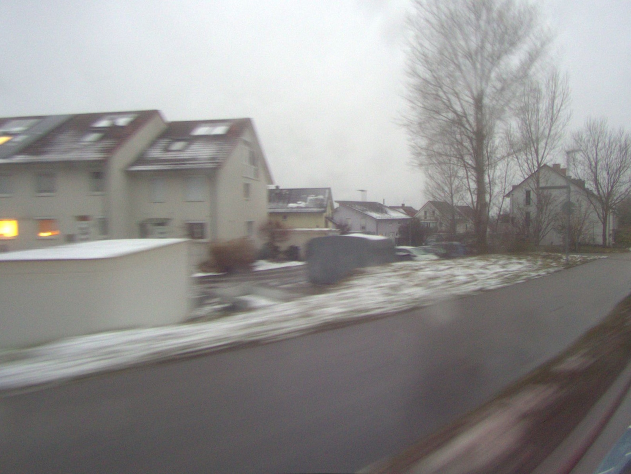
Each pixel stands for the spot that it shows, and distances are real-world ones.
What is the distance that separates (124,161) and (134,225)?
4.00 m

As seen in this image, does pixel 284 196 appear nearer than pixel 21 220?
No

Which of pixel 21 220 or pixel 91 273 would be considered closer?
pixel 91 273

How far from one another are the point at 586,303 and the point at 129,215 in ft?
83.4

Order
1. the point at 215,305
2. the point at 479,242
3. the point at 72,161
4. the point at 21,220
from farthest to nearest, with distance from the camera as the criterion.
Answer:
the point at 21,220, the point at 72,161, the point at 479,242, the point at 215,305

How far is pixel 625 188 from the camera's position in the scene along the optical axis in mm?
37228

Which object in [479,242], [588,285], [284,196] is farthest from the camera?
[284,196]

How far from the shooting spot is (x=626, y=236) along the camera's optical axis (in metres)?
42.7

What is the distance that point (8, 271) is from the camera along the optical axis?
7.34m

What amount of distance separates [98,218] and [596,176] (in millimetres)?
46136

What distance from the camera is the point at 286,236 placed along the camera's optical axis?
32.5 m

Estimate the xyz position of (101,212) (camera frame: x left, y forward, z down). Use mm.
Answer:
(13149, 24529, -1432)

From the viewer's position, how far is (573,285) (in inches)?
408

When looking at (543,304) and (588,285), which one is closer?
(543,304)

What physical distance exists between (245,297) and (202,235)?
13.0 meters

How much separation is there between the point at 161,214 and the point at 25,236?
8415mm

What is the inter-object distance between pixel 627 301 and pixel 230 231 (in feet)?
74.9

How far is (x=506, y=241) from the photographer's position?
22.0 meters

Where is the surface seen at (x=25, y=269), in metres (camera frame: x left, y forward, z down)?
(5.31, 7.36, 0.58)

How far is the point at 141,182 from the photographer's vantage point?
26124 millimetres

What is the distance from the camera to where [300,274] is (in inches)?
889

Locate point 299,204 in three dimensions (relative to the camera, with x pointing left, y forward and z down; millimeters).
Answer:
(2116, 51295, -4028)

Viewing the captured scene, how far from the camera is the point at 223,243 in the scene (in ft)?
84.4
